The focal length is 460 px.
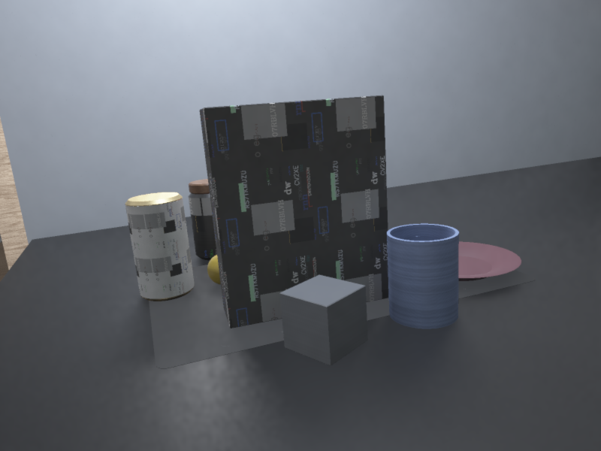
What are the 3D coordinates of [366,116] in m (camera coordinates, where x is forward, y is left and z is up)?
(0.458, -0.066, 0.109)

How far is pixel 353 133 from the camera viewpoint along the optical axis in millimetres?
458

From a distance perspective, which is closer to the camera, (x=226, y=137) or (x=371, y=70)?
(x=226, y=137)

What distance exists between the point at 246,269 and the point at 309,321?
0.10m

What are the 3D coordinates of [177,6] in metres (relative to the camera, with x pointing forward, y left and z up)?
(0.963, 0.257, 0.458)

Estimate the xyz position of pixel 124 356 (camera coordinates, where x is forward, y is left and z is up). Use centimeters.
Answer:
(42.5, 16.3, -12.1)

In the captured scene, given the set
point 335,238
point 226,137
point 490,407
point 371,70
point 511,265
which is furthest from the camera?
point 371,70

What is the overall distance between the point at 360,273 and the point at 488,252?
0.21 meters

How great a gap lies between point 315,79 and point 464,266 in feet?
2.24

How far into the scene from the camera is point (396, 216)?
885 millimetres

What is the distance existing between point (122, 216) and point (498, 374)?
855 mm

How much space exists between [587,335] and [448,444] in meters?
0.20

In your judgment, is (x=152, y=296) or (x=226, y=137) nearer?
(x=226, y=137)

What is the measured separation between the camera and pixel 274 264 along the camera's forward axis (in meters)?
0.46

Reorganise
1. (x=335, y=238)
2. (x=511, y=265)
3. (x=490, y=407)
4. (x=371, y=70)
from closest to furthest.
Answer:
(x=490, y=407) < (x=335, y=238) < (x=511, y=265) < (x=371, y=70)

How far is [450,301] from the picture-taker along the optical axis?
17.01 inches

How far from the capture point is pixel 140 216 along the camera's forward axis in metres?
0.52

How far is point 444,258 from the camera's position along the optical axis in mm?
419

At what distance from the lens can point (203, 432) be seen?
313 mm

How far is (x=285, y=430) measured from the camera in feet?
1.01

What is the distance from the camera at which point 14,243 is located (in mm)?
1995

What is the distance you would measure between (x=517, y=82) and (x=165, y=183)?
102.4 centimetres
